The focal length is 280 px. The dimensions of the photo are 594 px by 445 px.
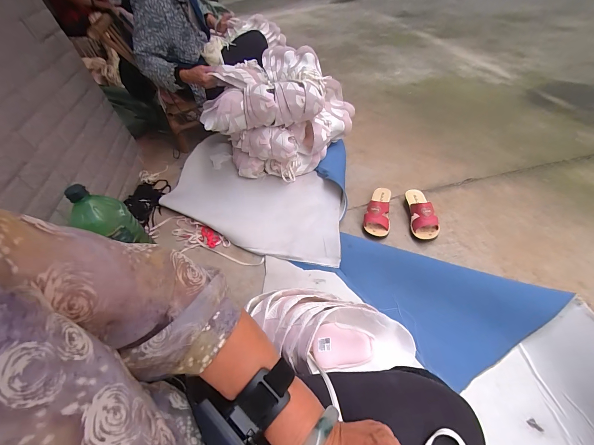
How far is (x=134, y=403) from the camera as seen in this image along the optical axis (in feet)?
0.565

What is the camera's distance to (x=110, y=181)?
3.647 feet

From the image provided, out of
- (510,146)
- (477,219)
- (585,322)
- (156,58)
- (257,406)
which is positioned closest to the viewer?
(257,406)

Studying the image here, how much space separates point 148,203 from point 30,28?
2.259 feet

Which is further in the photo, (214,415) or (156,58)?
(156,58)

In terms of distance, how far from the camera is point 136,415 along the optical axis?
6.65 inches

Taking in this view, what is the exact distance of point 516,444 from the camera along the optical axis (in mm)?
558

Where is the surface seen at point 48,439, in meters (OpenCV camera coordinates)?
(-0.120, 0.105, 0.136)

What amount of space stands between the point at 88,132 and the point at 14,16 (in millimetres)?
380

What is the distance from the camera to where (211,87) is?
1152mm

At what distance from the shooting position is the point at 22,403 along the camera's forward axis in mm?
133

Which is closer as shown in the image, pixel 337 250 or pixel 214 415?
pixel 214 415

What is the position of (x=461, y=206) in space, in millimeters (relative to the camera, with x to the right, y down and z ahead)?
(588, -56, 1025)

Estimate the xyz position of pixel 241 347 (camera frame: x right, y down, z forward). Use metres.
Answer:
(-0.050, 0.113, 0.255)

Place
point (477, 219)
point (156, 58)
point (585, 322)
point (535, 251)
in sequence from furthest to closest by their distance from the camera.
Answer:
1. point (156, 58)
2. point (477, 219)
3. point (535, 251)
4. point (585, 322)

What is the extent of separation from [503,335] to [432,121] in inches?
44.19

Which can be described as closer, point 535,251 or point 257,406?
point 257,406

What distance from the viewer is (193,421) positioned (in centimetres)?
27.5

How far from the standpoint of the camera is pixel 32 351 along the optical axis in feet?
0.467

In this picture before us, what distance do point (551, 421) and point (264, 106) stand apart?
43.24 inches

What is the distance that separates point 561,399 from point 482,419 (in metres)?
0.183

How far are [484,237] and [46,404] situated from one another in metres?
1.063

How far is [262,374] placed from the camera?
25.1 centimetres
